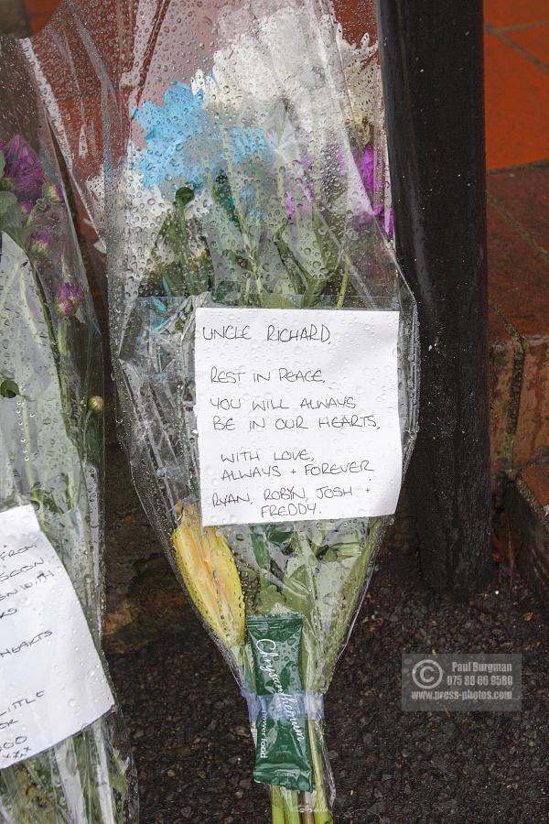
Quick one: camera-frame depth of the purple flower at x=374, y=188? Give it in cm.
58.8

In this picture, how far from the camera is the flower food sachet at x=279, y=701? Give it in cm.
60.0

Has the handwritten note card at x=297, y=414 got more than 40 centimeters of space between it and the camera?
Yes.

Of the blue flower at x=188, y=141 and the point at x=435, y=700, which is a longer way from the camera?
point at x=435, y=700

